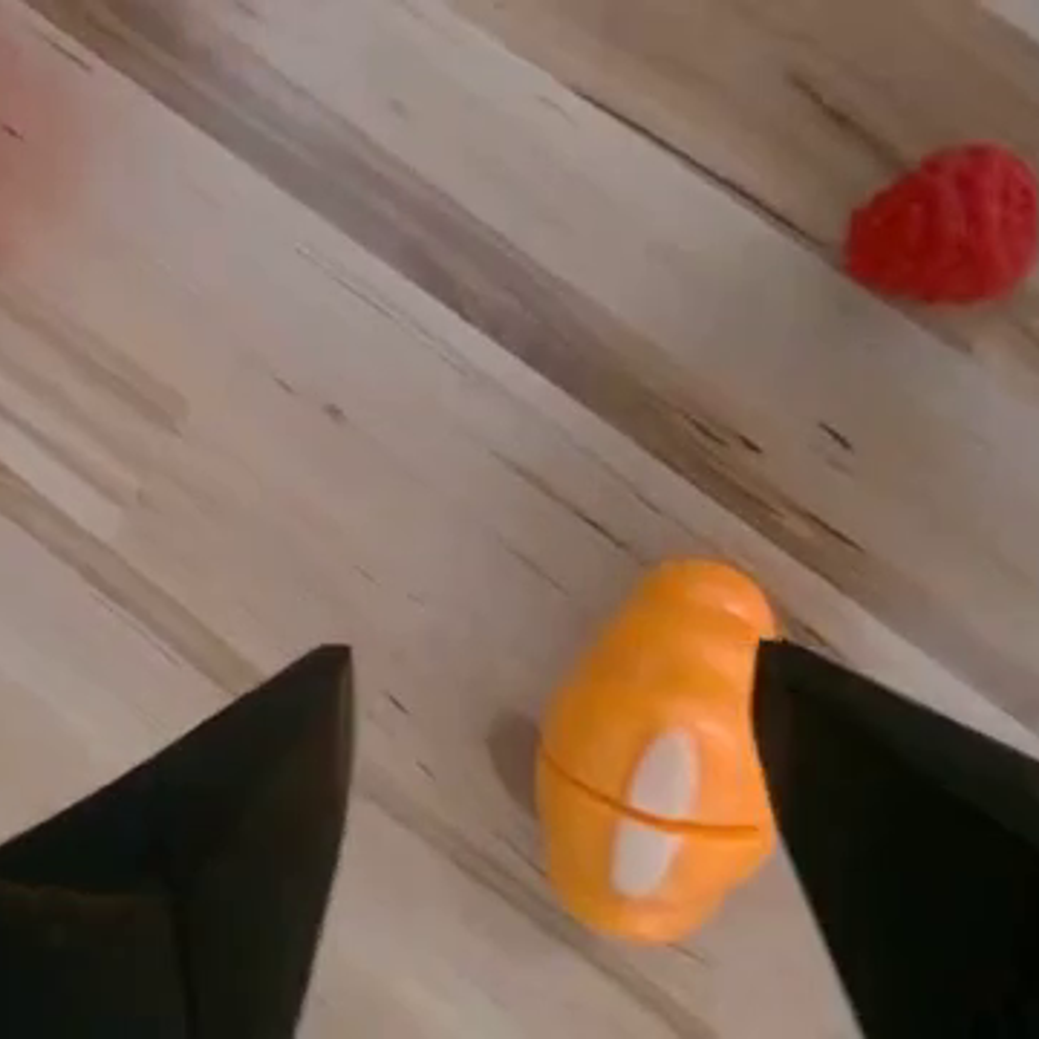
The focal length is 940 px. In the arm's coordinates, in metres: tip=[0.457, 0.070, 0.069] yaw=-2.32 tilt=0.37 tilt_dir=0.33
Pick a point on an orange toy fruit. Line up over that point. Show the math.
Orange toy fruit: at (653, 812)
Going straight down, the gripper lands at: (650, 565)
Offset right in the image ≈ 0.006 m
Offset up in the image ≈ -0.036 m
Image right, in the arm's axes = (cos(yaw), sin(yaw)) = (cos(-2.32), sin(-2.32)) = (-0.681, -0.732)
Image up, in the arm's axes = (-sin(yaw), cos(yaw)) = (0.732, -0.681)
Move = offset right × image right + offset up × image up = 0.006 × (-0.681, -0.732) + (-0.036) × (0.732, -0.681) = (-0.030, 0.020) m
Target = tip + move = (0.457, 0.070) + (-0.030, 0.020) = (0.427, 0.090) m
Length of the move = √((-0.030)² + 0.020²) = 0.036 m
Already lined up (within 0.02 m)? 0.036 ≥ 0.02, so no
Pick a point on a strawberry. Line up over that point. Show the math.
Strawberry: at (942, 232)
Going straight down, the gripper lands at: (650, 565)
Offset right in the image ≈ 0.042 m
Offset up in the image ≈ 0.056 m
Image right, in the arm's axes = (cos(yaw), sin(yaw)) = (cos(-2.32), sin(-2.32)) = (-0.681, -0.732)
Image up, in the arm's axes = (-sin(yaw), cos(yaw)) = (0.732, -0.681)
Move = offset right × image right + offset up × image up = 0.042 × (-0.681, -0.732) + 0.056 × (0.732, -0.681) = (0.012, -0.069) m
Target = tip + move = (0.457, 0.070) + (0.012, -0.069) = (0.469, 0.001) m
Length of the move = √(0.012² + (-0.069)²) = 0.070 m
Already lined up (within 0.02 m)? 0.070 ≥ 0.02, so no
